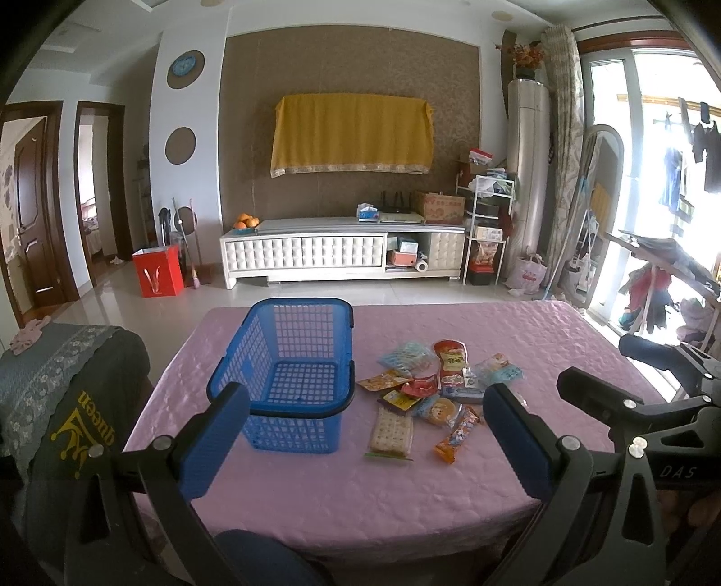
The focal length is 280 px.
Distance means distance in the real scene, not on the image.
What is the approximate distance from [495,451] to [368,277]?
5.511 feet

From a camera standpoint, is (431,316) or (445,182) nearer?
(431,316)

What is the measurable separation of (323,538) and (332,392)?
0.865 feet

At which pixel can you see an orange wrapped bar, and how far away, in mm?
[458, 435], 361 mm

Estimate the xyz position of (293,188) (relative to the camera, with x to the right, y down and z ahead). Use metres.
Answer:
(-0.547, -0.874, 1.947)

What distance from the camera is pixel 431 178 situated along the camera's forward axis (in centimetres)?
200.8

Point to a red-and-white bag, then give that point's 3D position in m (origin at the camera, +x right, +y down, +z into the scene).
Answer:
(452,358), at (0.177, 0.112, 0.535)

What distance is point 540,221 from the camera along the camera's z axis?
1.84m

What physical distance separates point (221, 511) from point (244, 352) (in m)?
0.25

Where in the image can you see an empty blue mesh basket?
[293, 432]

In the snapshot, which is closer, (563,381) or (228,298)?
(563,381)

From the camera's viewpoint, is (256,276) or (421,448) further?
(256,276)

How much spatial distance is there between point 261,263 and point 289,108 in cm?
116.9

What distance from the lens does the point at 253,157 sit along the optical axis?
1791 millimetres

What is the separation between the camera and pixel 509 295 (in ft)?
6.21

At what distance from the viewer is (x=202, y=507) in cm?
24.3

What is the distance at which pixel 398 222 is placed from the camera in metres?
1.83

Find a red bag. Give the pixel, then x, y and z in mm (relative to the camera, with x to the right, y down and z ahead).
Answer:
(157, 270), at (-1532, -240, 1617)

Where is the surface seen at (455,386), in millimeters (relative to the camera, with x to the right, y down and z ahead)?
(169, 156, 482)

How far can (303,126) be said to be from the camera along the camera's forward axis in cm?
166.7

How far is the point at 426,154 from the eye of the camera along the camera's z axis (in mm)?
1862

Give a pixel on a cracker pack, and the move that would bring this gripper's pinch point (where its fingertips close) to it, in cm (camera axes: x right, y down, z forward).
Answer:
[390, 430], offset (3.9, 15.8, 25.5)

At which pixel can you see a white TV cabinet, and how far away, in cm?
(342,252), 186.3 cm
